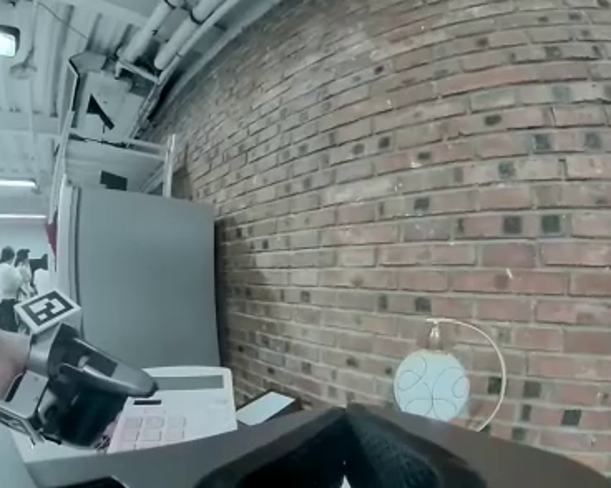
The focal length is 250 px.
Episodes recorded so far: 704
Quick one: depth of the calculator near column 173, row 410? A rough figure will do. 0.21 meters
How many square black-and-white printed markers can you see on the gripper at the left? Just one
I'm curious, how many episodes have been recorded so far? So far, 704 episodes have been recorded.
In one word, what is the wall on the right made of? Brick
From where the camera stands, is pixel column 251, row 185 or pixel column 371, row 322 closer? Pixel column 371, row 322
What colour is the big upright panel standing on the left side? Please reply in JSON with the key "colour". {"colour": "grey"}
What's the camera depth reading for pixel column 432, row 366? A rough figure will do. 0.33 meters
